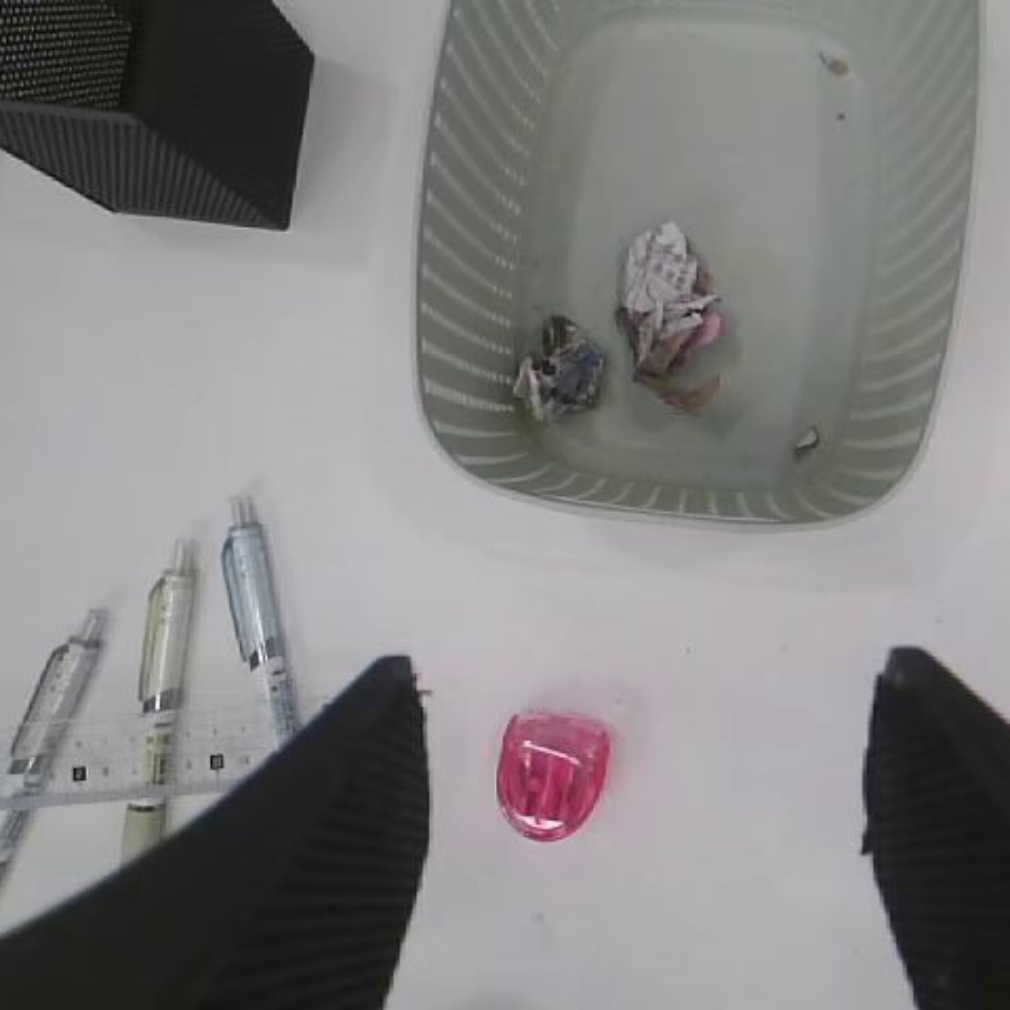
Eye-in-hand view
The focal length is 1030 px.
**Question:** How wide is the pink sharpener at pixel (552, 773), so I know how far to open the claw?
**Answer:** 39 mm.

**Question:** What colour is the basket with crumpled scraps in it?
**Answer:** Greyish green

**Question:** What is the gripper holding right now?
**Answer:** Nothing

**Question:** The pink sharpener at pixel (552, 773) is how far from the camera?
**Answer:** 357 mm.

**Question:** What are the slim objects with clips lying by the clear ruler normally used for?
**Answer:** Writing or drawing

